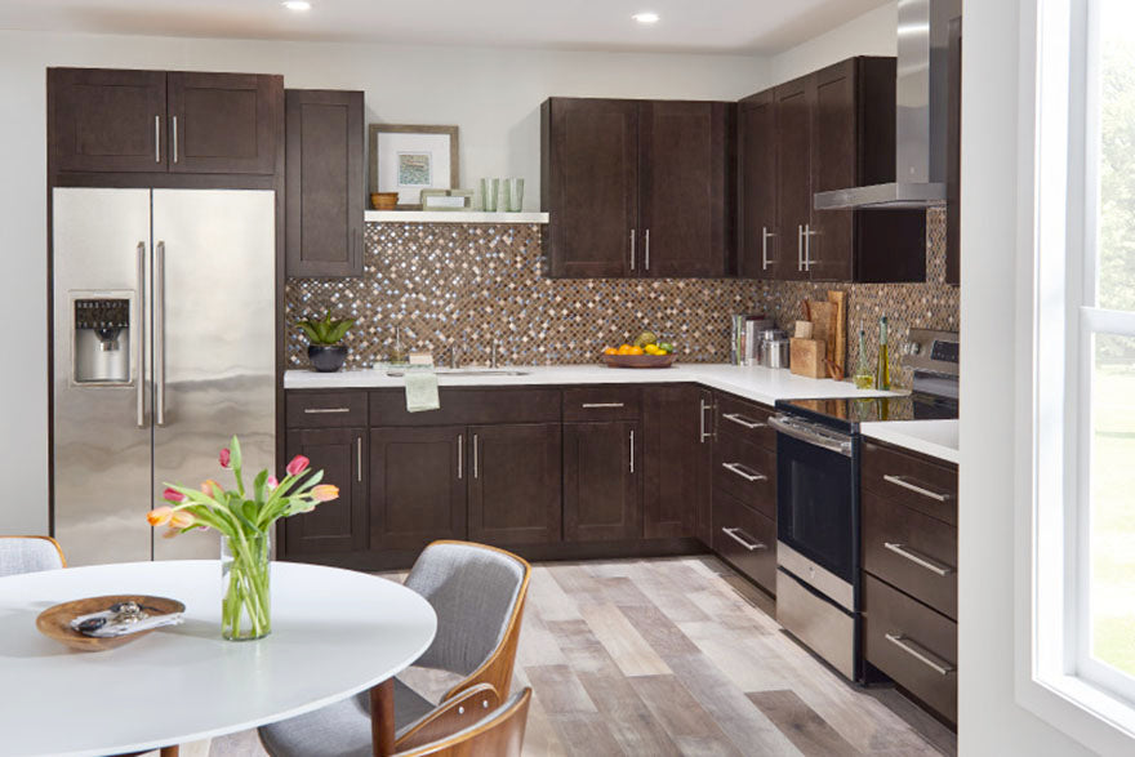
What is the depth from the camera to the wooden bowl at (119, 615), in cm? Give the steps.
Edge pixels: (39, 632), (185, 608)
Actual span parallel to the image plane ≈ 28.0 cm
Span in the image = √((185 - 39)² + (632 - 608)²) = 148 px
Focal length ≈ 1190 px
Distance from the camera = focal length × actual span / span in the image = 1190 × 28.0 / 148 = 225.1 cm
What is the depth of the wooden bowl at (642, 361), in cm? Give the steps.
Edge pixels: (603, 361), (674, 361)
Actual span parallel to the image plane ≈ 35.6 cm
Span in the image = 674 - 603 = 71 px
Distance from the camera = focal length × actual span / span in the image = 1190 × 35.6 / 71 = 596.7 cm
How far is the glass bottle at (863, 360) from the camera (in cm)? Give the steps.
Edge pixels: (859, 330), (870, 388)
Actual span parallel to the image plane ≈ 24.9 cm
Span in the image = √((870 - 859)² + (388 - 330)²) = 59 px
Distance from the camera = focal length × actual span / span in the image = 1190 × 24.9 / 59 = 502.2 cm
